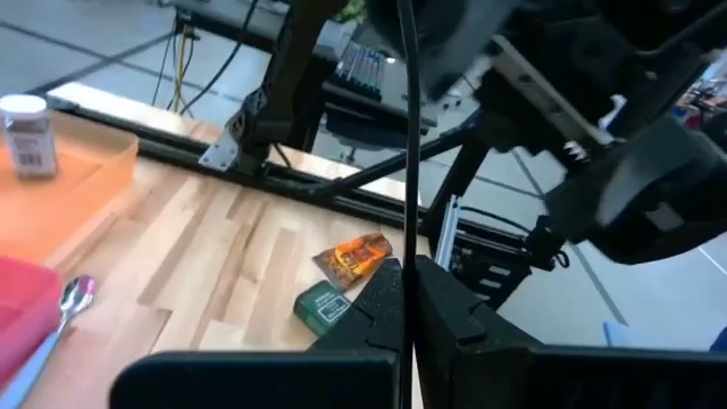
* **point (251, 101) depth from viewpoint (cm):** 58.0
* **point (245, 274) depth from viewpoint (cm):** 51.2
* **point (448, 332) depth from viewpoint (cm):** 6.4
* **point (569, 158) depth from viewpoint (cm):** 17.8
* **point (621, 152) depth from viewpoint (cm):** 14.1
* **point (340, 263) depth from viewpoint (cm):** 57.4
